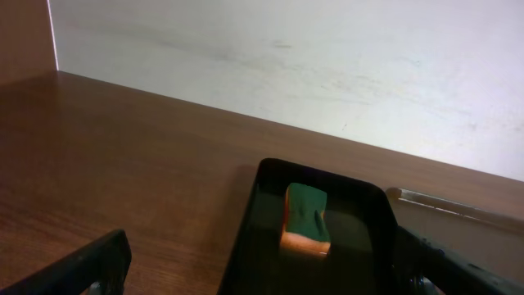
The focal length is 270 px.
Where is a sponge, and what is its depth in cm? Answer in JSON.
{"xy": [304, 238], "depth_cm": 29.8}
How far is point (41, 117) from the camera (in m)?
0.45
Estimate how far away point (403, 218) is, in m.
0.41
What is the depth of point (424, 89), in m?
0.56
